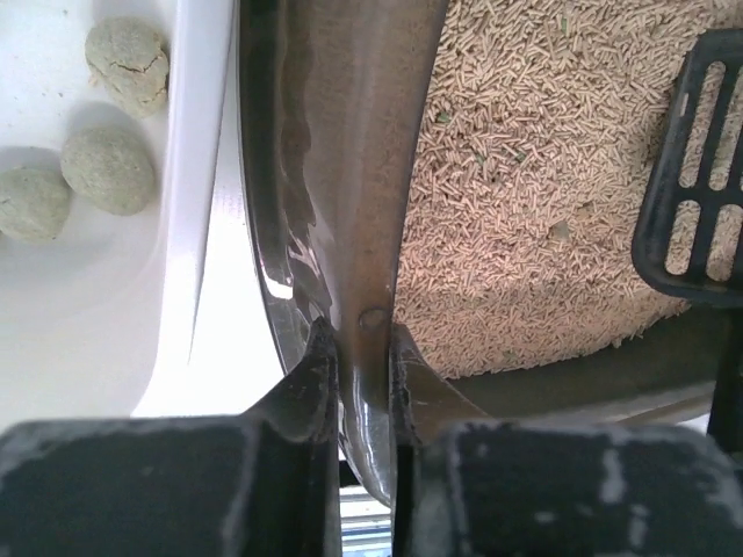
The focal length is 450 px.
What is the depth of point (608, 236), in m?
0.241
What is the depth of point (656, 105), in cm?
20.3
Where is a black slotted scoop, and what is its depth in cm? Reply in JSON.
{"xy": [692, 284], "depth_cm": 17.7}
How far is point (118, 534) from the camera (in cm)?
2.9
